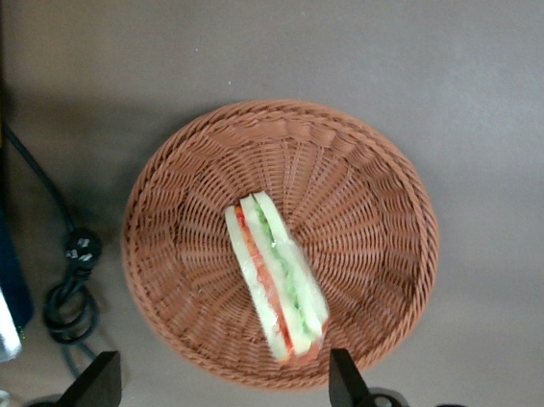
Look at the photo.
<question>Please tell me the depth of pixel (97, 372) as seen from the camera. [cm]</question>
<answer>12.4 centimetres</answer>
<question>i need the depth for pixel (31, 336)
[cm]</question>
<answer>44.1 centimetres</answer>
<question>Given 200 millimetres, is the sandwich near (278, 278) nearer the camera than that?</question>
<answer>No</answer>
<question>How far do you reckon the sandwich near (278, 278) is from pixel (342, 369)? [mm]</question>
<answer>191 millimetres</answer>
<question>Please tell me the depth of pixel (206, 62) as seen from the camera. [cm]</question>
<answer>35.7 centimetres</answer>
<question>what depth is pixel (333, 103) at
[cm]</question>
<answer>36.0 centimetres</answer>
